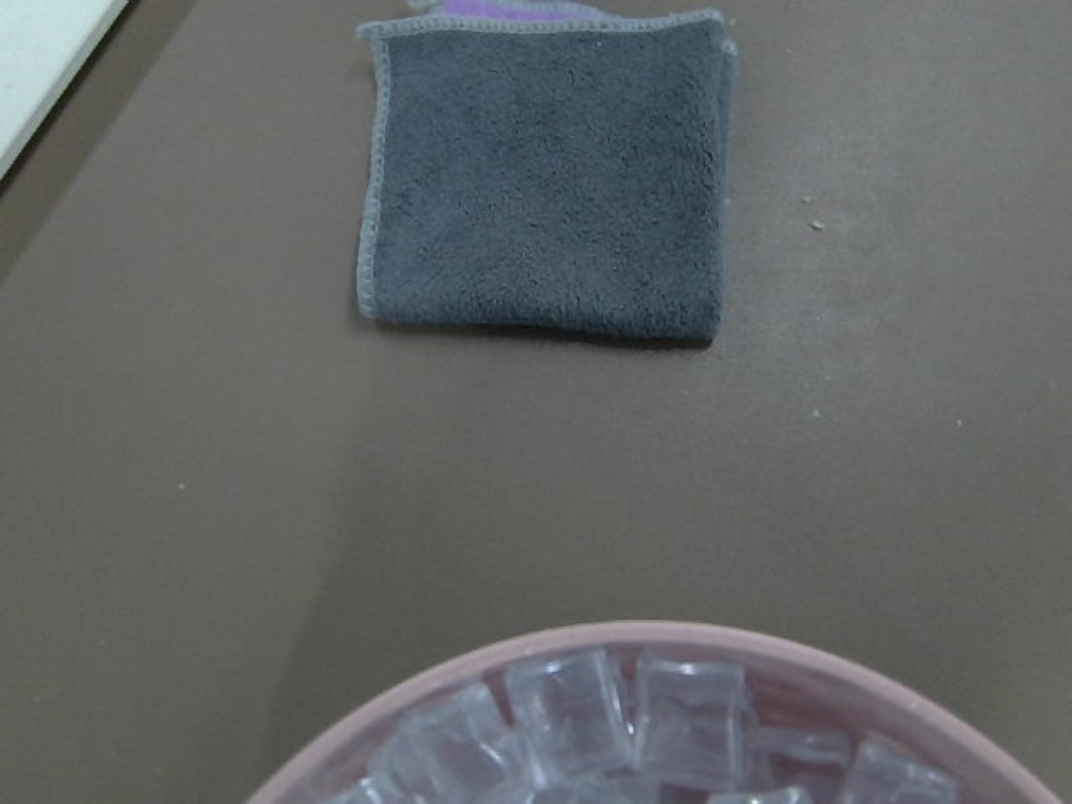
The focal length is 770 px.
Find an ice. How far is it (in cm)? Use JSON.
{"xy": [563, 699], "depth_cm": 17.4}
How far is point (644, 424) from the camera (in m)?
0.257
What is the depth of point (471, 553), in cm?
24.8
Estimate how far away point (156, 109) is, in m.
0.292
